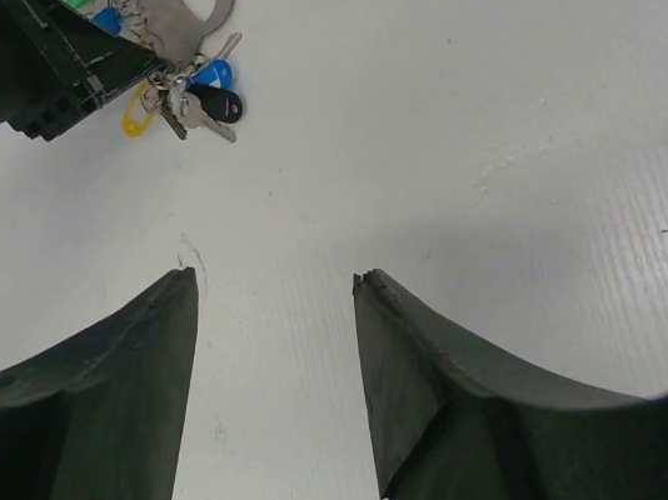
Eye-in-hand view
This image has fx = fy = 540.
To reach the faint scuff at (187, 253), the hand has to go left.
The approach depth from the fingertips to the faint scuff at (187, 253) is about 0.141 meters.
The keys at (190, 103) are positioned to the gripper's left.
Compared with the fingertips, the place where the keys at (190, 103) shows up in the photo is higher.
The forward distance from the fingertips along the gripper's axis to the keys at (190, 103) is 0.224 meters.
